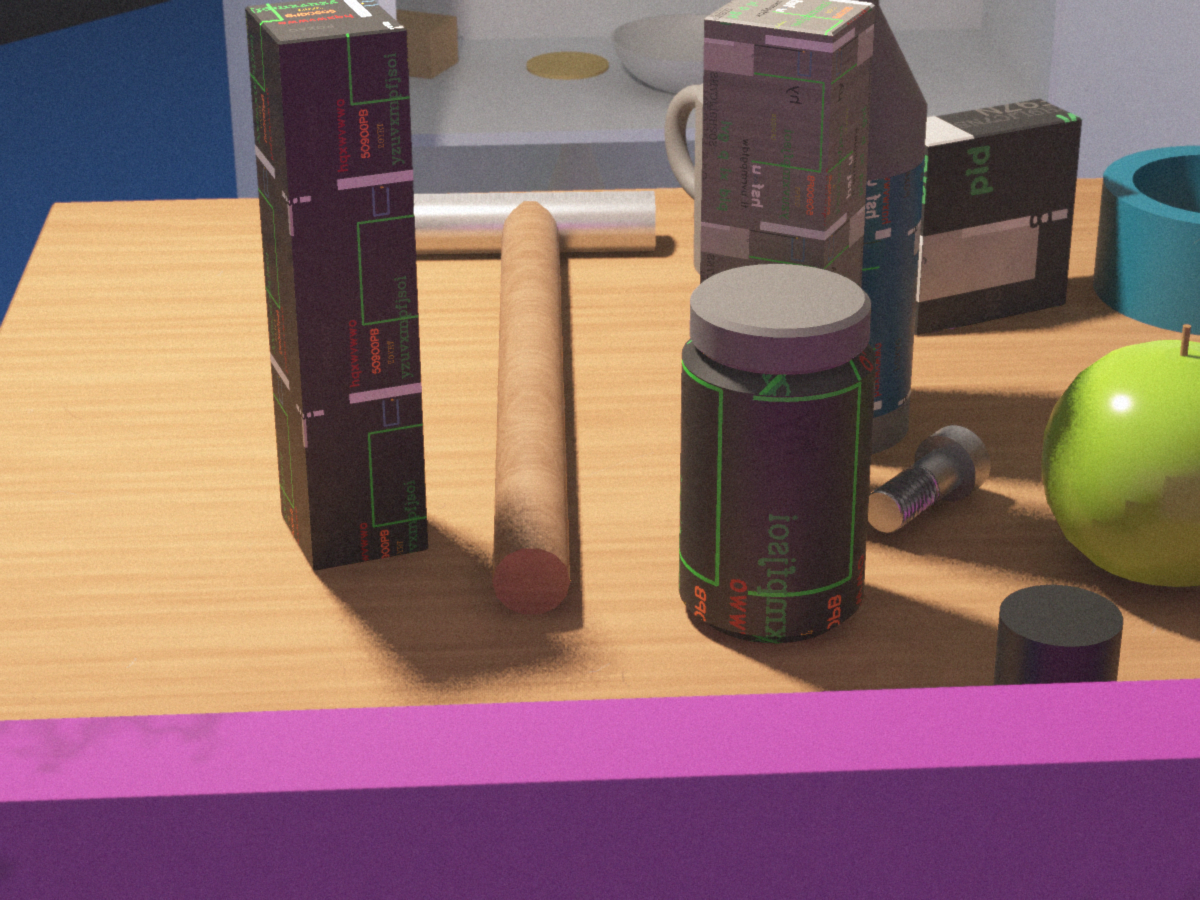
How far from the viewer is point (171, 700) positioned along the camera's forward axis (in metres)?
0.722

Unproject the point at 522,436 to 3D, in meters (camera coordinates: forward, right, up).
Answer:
(0.828, -0.027, 0.005)

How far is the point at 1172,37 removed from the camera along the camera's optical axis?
2.128 meters

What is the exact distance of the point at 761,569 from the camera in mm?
733

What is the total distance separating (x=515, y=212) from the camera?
1.031m

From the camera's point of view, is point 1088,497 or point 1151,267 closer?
point 1088,497

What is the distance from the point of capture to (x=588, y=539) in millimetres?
813

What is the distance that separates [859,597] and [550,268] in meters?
0.272

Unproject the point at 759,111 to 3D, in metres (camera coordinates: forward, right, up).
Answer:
(0.763, 0.051, 0.109)

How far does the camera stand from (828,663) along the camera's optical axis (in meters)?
0.740

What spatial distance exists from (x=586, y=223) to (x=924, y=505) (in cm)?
28.0

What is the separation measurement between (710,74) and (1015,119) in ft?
0.768

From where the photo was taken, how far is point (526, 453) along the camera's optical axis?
816mm

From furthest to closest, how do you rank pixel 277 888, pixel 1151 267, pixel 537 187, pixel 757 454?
pixel 537 187 → pixel 1151 267 → pixel 757 454 → pixel 277 888

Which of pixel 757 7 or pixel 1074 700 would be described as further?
pixel 757 7

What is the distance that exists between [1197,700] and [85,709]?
1.488ft

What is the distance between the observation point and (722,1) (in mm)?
2523
